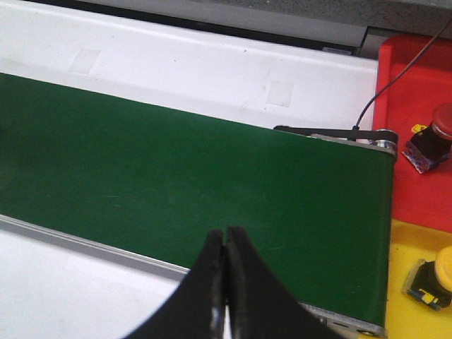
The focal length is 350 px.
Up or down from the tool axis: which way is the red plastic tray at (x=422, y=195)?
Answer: Shift down.
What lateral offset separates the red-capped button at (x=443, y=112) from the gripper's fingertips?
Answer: Approximately 20.3 cm right.
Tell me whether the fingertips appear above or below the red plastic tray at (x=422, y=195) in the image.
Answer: The fingertips appear below the red plastic tray at (x=422, y=195) in the image.
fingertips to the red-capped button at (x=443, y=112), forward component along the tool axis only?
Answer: 23.1 cm or so.
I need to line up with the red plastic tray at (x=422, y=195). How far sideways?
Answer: Roughly 20.5 cm right.
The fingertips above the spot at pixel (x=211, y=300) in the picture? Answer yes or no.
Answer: Yes.
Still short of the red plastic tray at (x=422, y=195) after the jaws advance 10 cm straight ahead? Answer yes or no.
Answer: Yes.
